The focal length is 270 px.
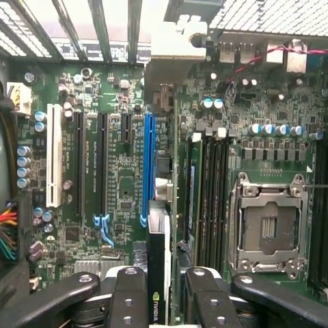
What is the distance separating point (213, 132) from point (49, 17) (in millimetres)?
153

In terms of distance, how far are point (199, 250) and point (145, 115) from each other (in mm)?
132

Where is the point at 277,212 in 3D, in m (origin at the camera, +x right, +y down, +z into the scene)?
(0.106, 0.045, 0.258)

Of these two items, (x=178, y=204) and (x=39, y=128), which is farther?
(x=178, y=204)

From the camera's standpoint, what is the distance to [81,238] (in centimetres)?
23.7

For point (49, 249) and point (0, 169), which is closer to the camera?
point (0, 169)

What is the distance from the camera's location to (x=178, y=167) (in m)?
0.245

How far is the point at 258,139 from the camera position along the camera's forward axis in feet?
0.835

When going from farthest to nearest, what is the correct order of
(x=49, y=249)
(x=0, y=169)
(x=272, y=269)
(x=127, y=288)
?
1. (x=272, y=269)
2. (x=49, y=249)
3. (x=0, y=169)
4. (x=127, y=288)

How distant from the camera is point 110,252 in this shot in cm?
24.1

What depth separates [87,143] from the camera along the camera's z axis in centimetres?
23.5

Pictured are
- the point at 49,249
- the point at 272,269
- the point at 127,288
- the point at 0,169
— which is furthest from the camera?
the point at 272,269

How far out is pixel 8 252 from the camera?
200 millimetres

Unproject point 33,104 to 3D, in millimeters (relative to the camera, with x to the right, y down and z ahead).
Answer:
(-114, -51, 227)

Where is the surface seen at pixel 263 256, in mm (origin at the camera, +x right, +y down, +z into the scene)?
(93, 87, 257)

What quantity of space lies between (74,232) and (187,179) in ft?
0.368

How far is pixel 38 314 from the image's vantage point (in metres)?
0.076

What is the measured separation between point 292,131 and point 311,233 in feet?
0.329

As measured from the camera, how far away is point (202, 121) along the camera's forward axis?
0.810 feet

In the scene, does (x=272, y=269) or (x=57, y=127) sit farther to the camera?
(x=272, y=269)

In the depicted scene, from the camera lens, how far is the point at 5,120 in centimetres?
20.8

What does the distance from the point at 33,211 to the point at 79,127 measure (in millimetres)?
84
